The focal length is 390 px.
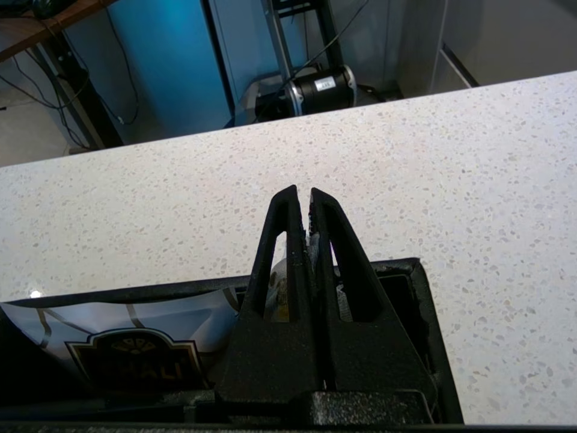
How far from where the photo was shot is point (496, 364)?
206mm

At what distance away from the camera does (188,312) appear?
13.6 centimetres

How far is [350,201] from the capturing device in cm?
29.0

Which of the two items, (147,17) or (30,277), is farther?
(147,17)

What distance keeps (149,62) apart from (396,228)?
53.91 inches

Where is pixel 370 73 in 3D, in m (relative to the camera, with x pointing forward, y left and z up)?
(1.585, -0.328, 0.573)

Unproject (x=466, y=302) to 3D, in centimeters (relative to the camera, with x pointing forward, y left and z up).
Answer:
(23.0, -10.3, -5.0)

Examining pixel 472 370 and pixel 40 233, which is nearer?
pixel 472 370

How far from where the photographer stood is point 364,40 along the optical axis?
4.809 ft

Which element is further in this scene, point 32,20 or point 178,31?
point 178,31

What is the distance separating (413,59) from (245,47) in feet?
1.986

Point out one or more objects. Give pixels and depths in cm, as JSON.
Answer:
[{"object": "black tray", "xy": [429, 337], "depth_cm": 12.9}, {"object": "silvery packet", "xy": [126, 337], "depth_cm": 14.2}]

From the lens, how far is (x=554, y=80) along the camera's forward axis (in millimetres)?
350

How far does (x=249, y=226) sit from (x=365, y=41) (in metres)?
1.394

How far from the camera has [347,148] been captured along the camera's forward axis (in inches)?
12.86

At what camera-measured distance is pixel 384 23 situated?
1.442 m

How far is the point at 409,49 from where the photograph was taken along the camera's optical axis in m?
1.437

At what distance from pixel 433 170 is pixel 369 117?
0.082 meters
